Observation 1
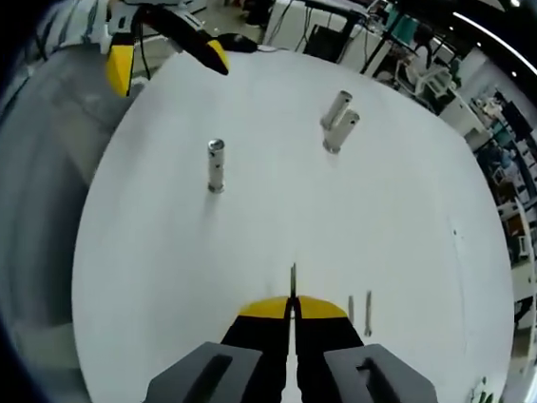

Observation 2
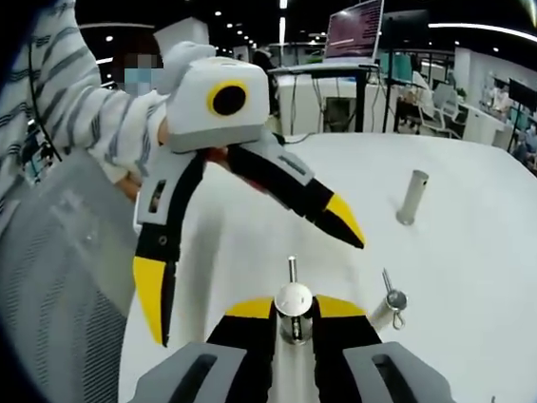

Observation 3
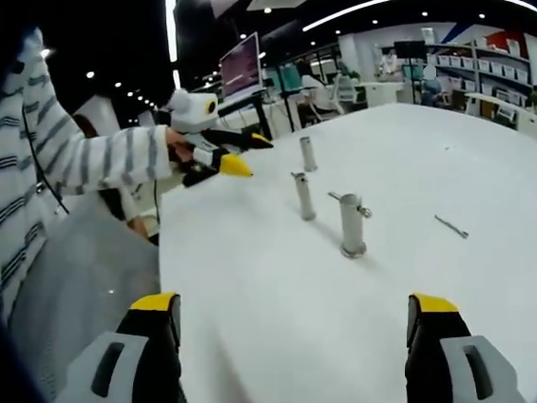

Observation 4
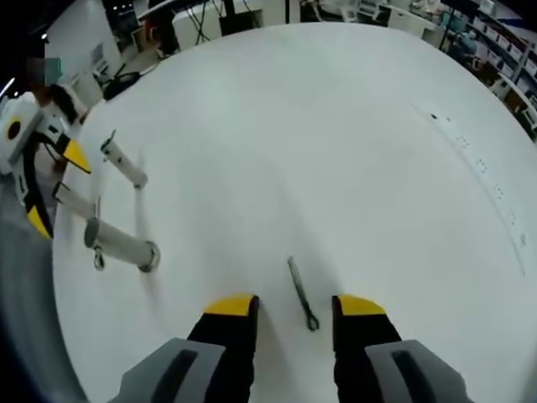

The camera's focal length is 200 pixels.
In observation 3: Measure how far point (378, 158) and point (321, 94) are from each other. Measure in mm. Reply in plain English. Best guess: 2199 mm.
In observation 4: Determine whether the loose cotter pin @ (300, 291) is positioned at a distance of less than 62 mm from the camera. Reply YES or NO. NO
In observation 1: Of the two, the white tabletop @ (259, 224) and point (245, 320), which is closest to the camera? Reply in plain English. Point (245, 320) is closest.
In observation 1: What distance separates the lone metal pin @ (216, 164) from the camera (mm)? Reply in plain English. 164 mm, roughly.
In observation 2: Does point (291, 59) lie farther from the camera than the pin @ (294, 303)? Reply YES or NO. YES
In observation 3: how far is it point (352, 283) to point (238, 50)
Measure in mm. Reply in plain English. I get 893 mm.
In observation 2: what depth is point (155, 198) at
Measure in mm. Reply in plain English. 113 mm from the camera.
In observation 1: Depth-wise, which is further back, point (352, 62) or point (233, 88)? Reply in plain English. Point (352, 62), it's more distant.
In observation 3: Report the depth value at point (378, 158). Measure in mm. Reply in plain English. Looks like 346 mm.
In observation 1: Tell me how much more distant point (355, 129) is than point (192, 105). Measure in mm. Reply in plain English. Depth difference is 54 mm.
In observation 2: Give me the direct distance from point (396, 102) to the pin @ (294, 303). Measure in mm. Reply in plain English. Roughly 2128 mm in a straight line.
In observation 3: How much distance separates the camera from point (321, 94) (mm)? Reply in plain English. It's 2135 mm away.
